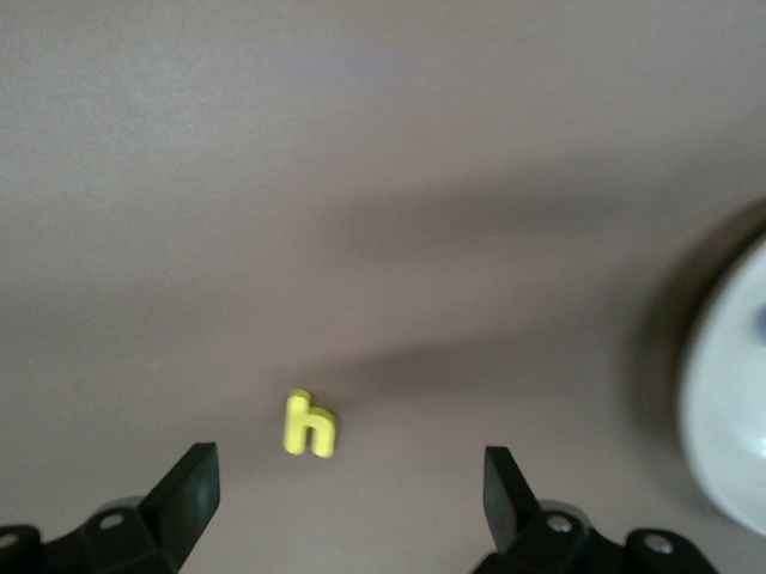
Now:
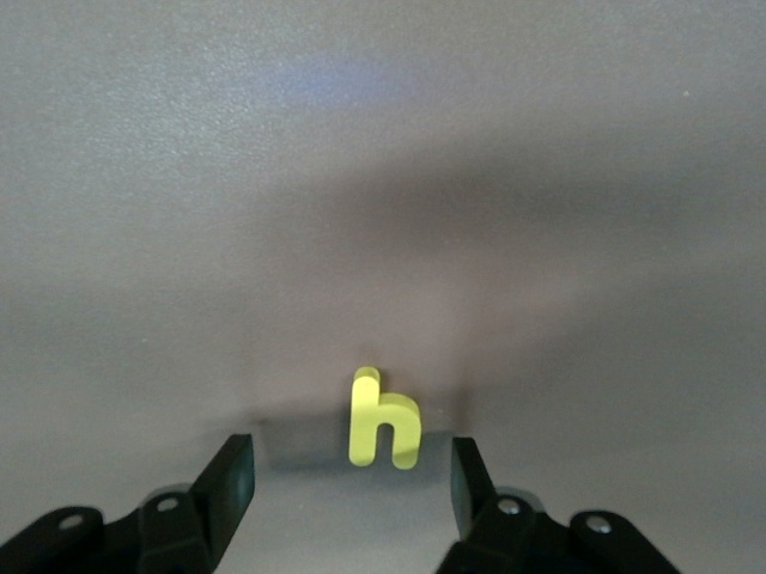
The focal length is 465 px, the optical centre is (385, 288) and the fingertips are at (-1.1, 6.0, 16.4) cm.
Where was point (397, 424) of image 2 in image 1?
[319, 428]
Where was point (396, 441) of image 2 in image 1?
[318, 439]
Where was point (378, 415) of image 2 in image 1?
[306, 421]
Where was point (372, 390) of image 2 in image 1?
[302, 404]
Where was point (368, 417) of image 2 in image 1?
[298, 422]
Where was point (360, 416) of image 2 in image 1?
[293, 421]
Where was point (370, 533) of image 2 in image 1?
[295, 507]
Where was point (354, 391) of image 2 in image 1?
[288, 404]
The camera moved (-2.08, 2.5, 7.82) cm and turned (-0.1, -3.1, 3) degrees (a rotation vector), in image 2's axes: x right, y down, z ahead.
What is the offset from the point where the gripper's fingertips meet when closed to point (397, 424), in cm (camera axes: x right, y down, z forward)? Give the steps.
In image 1: (319, 428)
Lens distortion: small
Without the rotation = (319, 428) rotated by (0.1, 3.1, -3) degrees = (352, 429)
Parallax in x = 352 - 397 = -45 px
Pixels from centre = 352 - 385 = -33 px
Depth = (focal length * move right - pixels from centre * move ahead) / parallax = (465 * (-2.08) - (-33) * 7.82) / (-45) = (-967.2 - (-258.06)) / (-45) = -709.14 / (-45) = 15.8 cm
Right of the camera = (x - centre x) * depth / focal length = (397 - 385) * 15.8 / 465 = 0.4 cm
Down from the camera = (y - centre y) * depth / focal length = (424 - 288) * 15.8 / 465 = 4.6 cm
From the fingertips = (right, down, depth) - fingertips = (0.4, 4.6, 15.8) - (-1.1, 6.0, 16.4) = (1.5, -1.4, -0.6) cm
Between the fingers? maybe
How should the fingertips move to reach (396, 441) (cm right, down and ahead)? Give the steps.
In image 1: (318, 439)
Lens distortion: small
Without the rotation = (318, 439) rotated by (0.1, 3.1, -3) degrees = (351, 440)
Parallax in x = 351 - 396 = -45 px
Pixels from centre = 351 - 385 = -34 px
Depth = (focal length * move right - pixels from centre * move ahead) / parallax = (465 * (-2.08) - (-34) * 7.82) / (-45) = (-967.2 - (-265.88)) / (-45) = -701.32 / (-45) = 15.6 cm
Right of the camera = (x - centre x) * depth / focal length = (396 - 385) * 15.6 / 465 = 0.4 cm
Down from the camera = (y - centre y) * depth / focal length = (441 - 288) * 15.6 / 465 = 5.1 cm
From the fingertips = (right, down, depth) - fingertips = (0.4, 5.1, 15.6) - (-1.1, 6.0, 16.4) = (1.5, -0.9, -0.8) cm
Between the fingers? yes
